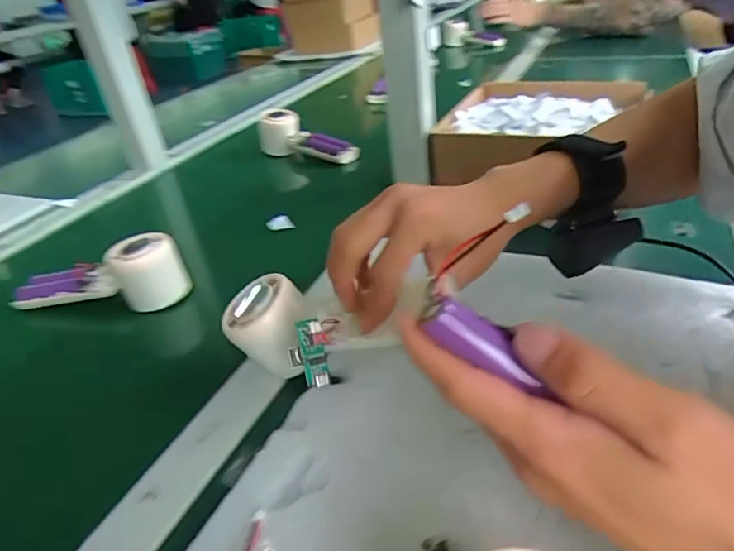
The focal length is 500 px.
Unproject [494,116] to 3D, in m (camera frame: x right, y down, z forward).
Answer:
(0.143, -0.179, 0.566)

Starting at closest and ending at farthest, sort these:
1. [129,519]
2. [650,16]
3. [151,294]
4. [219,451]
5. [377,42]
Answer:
[129,519] → [219,451] → [151,294] → [650,16] → [377,42]

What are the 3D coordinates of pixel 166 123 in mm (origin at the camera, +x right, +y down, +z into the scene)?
(-563, -426, 1417)

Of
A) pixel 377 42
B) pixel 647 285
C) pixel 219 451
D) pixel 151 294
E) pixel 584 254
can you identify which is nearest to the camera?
pixel 219 451

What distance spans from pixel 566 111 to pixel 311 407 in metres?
0.45

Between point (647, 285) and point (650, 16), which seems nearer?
point (647, 285)

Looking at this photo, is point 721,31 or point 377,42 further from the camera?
point 377,42

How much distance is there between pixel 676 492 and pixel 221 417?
269mm

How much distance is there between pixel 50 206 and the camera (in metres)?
0.68

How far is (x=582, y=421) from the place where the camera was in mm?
169

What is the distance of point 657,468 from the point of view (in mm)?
153

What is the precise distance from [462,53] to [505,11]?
5.92 inches

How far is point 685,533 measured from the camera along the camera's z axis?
15.6 centimetres

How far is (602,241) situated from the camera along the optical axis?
0.36m

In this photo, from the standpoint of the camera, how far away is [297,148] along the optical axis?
2.430ft

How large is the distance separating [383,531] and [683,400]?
0.527ft

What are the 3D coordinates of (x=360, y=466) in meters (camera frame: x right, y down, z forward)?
(-0.004, 0.109, 0.288)

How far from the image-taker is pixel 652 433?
0.15 meters

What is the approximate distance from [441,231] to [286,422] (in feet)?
0.50

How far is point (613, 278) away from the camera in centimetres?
40.4

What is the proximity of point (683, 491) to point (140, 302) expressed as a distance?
16.72 inches

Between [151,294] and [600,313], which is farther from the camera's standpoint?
[151,294]

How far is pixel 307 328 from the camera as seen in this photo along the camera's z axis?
29.8 cm
